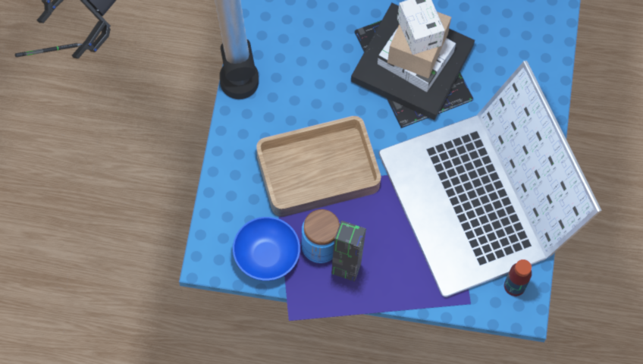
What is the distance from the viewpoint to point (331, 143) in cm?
301.0

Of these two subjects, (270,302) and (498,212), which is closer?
(498,212)

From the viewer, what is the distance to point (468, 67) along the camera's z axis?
308.6 centimetres

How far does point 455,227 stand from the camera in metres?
2.940

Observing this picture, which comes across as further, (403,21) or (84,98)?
(84,98)

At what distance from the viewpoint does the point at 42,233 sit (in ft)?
12.747

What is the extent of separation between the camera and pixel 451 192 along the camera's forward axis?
9.731 feet

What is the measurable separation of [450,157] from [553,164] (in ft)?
0.772

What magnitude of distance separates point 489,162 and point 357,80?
12.33 inches

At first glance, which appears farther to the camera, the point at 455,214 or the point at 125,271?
the point at 125,271

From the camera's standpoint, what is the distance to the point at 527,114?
2889 mm

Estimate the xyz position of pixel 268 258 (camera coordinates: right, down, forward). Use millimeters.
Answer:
(-102, 148, 2915)

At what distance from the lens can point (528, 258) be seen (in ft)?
9.576

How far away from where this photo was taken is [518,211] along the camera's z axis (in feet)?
9.696

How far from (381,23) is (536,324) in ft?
2.266

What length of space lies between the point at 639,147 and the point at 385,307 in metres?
1.383

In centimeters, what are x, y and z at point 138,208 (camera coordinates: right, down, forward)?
(-47.7, 6.8, 391.8)

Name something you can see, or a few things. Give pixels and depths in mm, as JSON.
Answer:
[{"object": "bowl", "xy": [266, 248], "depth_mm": 2923}, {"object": "box", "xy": [348, 250], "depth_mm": 2757}]
